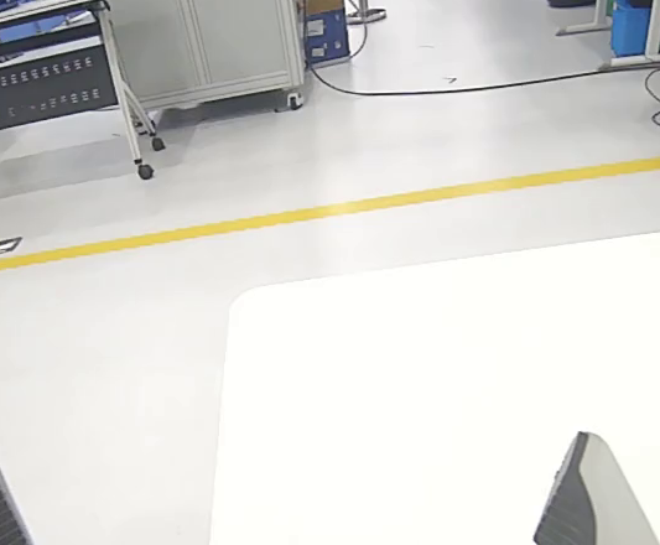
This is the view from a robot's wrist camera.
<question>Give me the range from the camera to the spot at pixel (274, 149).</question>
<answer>296.4 centimetres</answer>
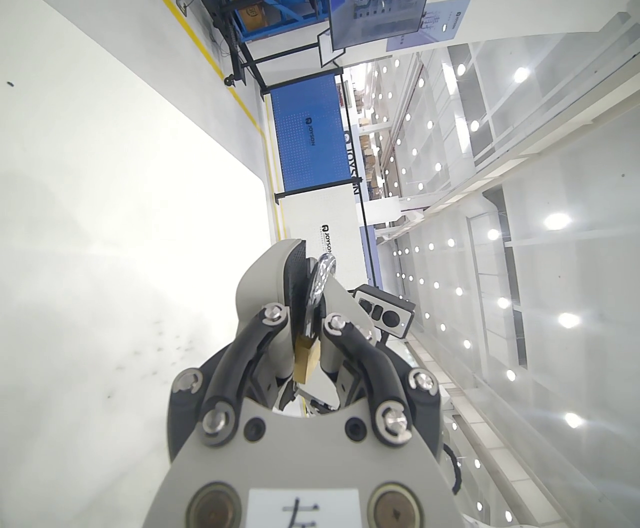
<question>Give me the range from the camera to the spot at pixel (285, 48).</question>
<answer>263.9 centimetres</answer>
